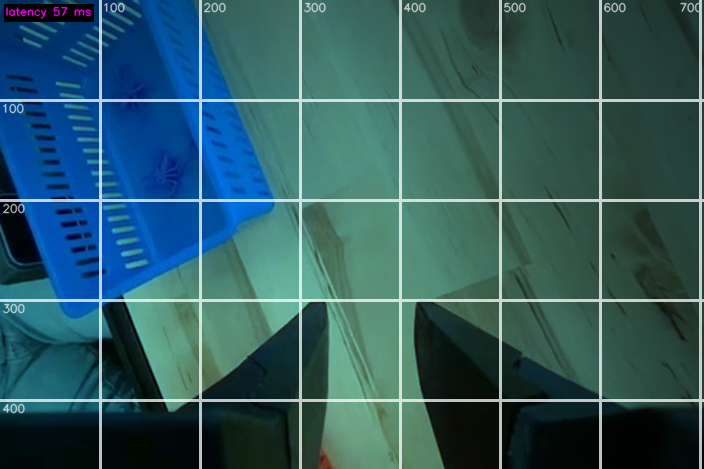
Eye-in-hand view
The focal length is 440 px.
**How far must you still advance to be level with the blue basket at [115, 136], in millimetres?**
170 millimetres

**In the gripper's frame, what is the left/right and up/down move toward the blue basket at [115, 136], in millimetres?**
141 millimetres to the left, 24 millimetres up

